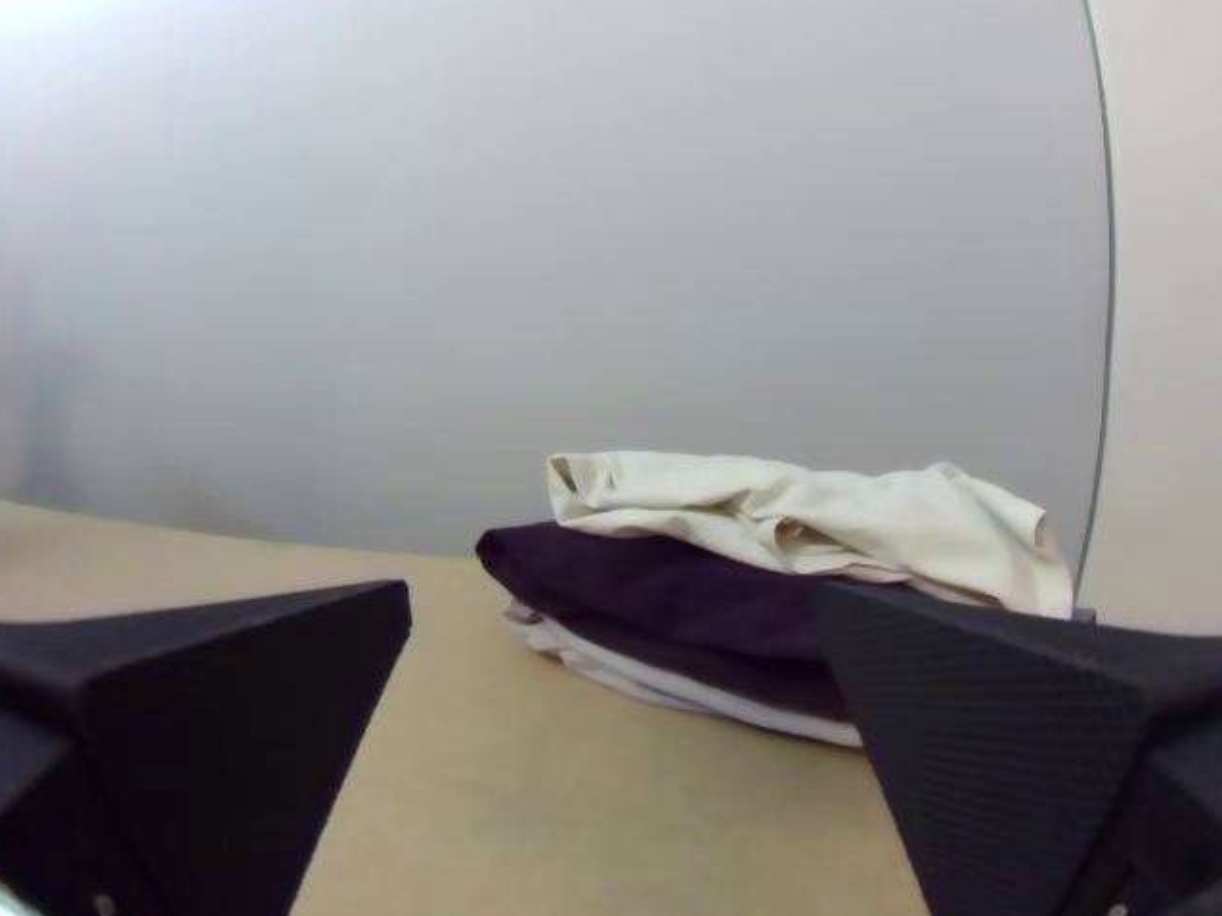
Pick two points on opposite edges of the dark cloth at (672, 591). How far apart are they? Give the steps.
True size ≈ 6.9 cm
Endpoints: (653, 664), (686, 544)
Size in pixels = √((686 - 653)² + (664 - 544)²) = 124 px
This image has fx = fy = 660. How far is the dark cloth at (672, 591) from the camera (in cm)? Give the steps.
Depth = focal length × true size / size in pixels = 660 × 6.9 / 124 = 36.7 cm
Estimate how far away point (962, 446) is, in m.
0.672
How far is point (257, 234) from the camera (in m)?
0.653
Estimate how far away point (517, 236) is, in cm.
65.0
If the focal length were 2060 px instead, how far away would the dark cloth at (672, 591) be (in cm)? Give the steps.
Depth = focal length × true size / size in pixels = 2060 × 6.9 / 124 = 114.6 cm
